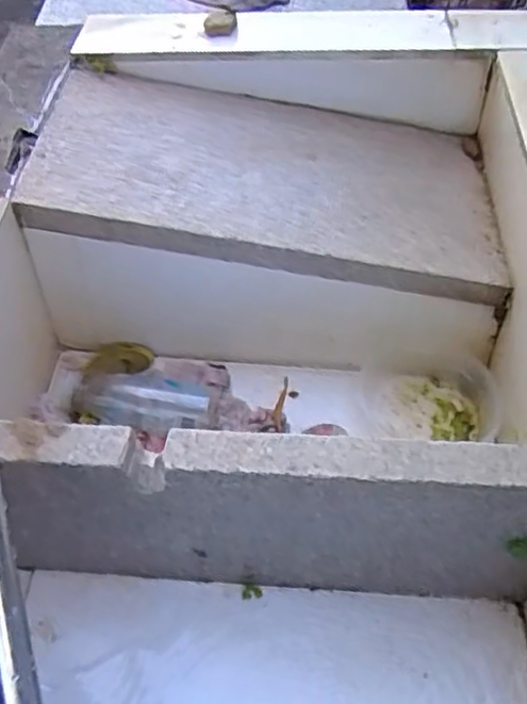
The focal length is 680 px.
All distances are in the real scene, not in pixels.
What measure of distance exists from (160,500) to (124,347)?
0.322 meters

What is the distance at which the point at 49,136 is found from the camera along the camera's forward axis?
71.1cm

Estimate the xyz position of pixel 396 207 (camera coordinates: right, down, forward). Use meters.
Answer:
(0.145, -0.162, 0.741)

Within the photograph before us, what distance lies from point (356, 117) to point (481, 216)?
0.210 m

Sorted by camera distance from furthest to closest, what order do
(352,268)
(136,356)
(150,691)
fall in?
1. (136,356)
2. (352,268)
3. (150,691)

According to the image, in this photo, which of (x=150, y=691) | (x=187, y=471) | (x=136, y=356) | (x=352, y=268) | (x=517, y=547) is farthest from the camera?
(x=136, y=356)

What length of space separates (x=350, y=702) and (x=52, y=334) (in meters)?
0.491

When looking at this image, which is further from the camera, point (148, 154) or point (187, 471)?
point (148, 154)

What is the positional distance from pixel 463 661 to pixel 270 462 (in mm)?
295

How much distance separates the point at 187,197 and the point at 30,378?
0.293 metres

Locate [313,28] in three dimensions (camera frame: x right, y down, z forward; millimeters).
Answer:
(62, -406, 819)

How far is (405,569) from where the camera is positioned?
0.595 m

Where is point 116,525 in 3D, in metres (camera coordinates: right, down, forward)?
(-0.119, 0.138, 0.556)

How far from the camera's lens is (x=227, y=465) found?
1.523ft

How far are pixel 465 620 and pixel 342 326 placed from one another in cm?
30.7

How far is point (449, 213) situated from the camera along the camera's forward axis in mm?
745

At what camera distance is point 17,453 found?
470mm

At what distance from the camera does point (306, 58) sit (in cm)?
76.9

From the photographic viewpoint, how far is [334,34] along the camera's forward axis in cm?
81.1

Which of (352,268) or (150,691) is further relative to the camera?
(352,268)

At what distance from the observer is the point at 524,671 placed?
0.614 meters

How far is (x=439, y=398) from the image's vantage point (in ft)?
2.600

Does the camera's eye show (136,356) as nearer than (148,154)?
No
